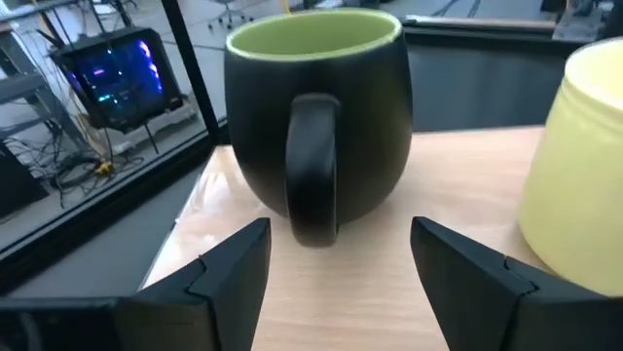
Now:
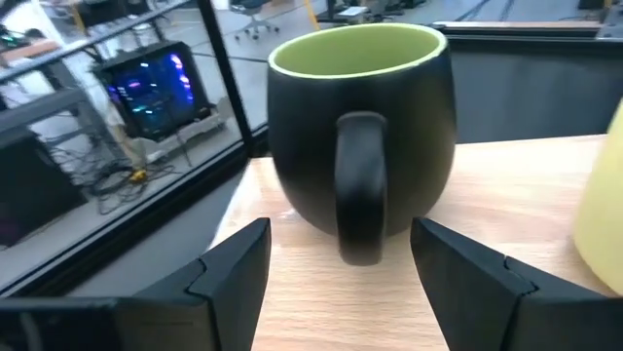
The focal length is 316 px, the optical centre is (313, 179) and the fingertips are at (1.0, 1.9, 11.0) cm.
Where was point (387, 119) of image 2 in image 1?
[341, 101]
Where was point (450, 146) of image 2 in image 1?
[406, 133]
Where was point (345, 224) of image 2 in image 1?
[296, 206]
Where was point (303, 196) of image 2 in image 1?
[261, 180]
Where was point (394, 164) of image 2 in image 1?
[348, 148]
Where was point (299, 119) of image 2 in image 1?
[254, 101]
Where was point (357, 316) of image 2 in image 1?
[315, 300]
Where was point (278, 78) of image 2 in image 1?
[234, 60]
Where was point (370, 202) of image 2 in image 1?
[321, 185]
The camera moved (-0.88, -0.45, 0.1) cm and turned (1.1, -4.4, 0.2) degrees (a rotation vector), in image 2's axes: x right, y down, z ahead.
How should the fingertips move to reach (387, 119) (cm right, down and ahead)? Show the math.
Same point in image 1: (341, 101)
Lens distortion: small
Without the rotation = (341, 101) rotated by (-1.1, 4.4, -0.2) degrees = (365, 107)
Disparity in x = 365 - 387 = -22 px
Pixels from centre = 365 - 313 = 52 px
Depth = (focal length * move right - pixels from centre * move ahead) / disparity = (316 * (-0.88) - 52 * 0.1) / (-22) = (-278.08 - 5.2) / (-22) = -283.28 / (-22) = 12.9 cm
Right of the camera = (x - centre x) * depth / focal length = (387 - 313) * 12.9 / 316 = 3.0 cm
Down from the camera = (y - centre y) * depth / focal length = (119 - 179) * 12.9 / 316 = -2.4 cm
From the fingertips = (right, down, depth) - fingertips = (3.0, -2.4, 12.9) - (1.0, 1.9, 11.0) = (2.0, -4.3, 1.9) cm
Would the fingertips close on that exact spot? no
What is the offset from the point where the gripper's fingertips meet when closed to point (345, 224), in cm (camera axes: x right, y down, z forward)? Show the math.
Same point in image 1: (296, 206)
Lens distortion: small
Without the rotation = (296, 206) rotated by (-1.1, 4.4, -0.2) degrees = (320, 212)
Disparity in x = 320 - 345 = -25 px
Pixels from centre = 320 - 313 = 7 px
Depth = (focal length * move right - pixels from centre * move ahead) / disparity = (316 * (-0.88) - 7 * 0.1) / (-25) = (-278.08 - 0.7) / (-25) = -278.78 / (-25) = 11.2 cm
Right of the camera = (x - centre x) * depth / focal length = (345 - 313) * 11.2 / 316 = 1.1 cm
Down from the camera = (y - centre y) * depth / focal length = (224 - 179) * 11.2 / 316 = 1.6 cm
From the fingertips = (right, down, depth) - fingertips = (1.1, 1.6, 11.2) - (1.0, 1.9, 11.0) = (0.1, -0.3, 0.2) cm
Would the fingertips close on that exact spot? yes
